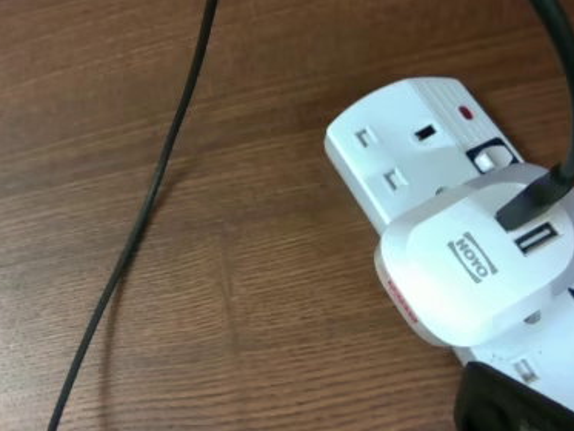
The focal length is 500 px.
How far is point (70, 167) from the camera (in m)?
0.269
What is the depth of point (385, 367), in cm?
21.3
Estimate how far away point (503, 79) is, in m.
0.236
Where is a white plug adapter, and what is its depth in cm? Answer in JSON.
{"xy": [473, 274], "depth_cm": 16.3}
